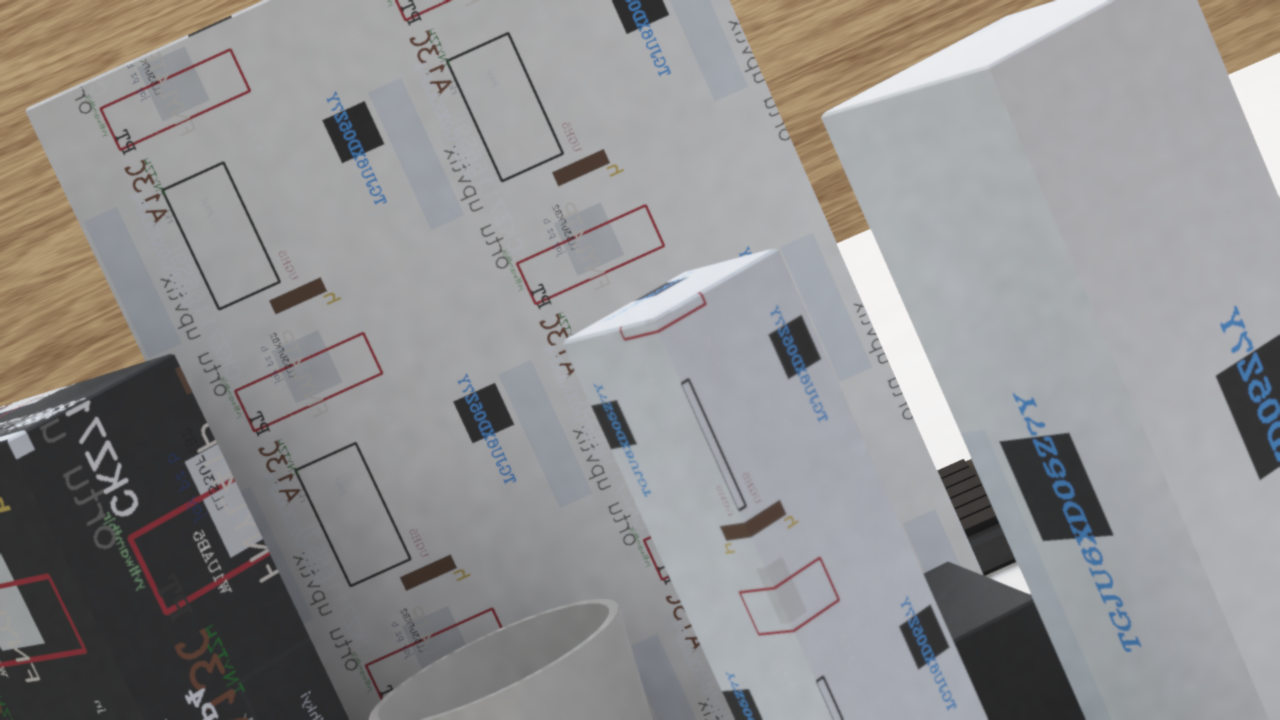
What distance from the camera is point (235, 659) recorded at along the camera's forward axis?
90.5 centimetres

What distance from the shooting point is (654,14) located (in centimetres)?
95.1

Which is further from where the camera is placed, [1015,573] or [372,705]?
[1015,573]

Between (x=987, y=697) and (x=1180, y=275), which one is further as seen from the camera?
(x=987, y=697)

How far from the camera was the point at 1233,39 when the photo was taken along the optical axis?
3718mm

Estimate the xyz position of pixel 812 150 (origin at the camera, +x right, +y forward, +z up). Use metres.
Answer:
(0.208, 3.735, 0.252)

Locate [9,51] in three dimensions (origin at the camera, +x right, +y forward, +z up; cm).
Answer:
(-75.4, 370.9, 36.9)

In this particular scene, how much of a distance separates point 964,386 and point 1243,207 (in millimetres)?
86

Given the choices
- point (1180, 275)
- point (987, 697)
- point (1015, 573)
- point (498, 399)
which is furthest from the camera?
point (1015, 573)

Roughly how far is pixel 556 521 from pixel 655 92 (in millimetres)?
138

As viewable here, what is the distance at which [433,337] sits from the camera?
0.96 m

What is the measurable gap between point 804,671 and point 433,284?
0.27 metres

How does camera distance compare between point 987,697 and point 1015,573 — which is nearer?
point 987,697

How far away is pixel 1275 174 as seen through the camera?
1627mm

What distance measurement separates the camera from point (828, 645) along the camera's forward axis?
2.411ft

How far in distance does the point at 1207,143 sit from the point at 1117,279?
0.157 ft

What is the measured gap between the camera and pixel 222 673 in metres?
0.90

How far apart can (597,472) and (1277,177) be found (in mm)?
745

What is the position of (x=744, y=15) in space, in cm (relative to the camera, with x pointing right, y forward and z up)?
(12.5, 370.9, 41.2)

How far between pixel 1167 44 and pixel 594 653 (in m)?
0.25

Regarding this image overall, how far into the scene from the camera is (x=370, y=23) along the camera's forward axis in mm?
948

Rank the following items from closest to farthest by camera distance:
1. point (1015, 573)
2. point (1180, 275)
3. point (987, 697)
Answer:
point (1180, 275) < point (987, 697) < point (1015, 573)

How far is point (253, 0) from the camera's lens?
370.2cm
